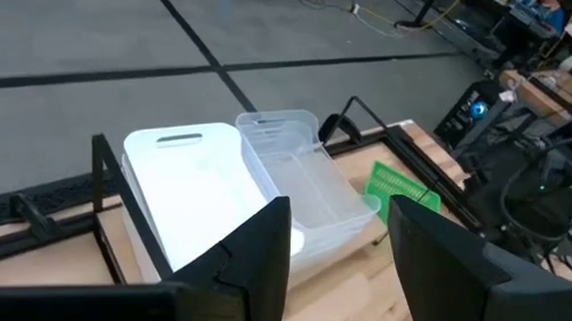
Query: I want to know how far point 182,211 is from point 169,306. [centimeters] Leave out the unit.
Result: 44.7
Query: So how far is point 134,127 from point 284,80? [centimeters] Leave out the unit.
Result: 117.9
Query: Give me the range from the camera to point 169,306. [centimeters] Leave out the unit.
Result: 3.7
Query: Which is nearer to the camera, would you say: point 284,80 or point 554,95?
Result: point 554,95
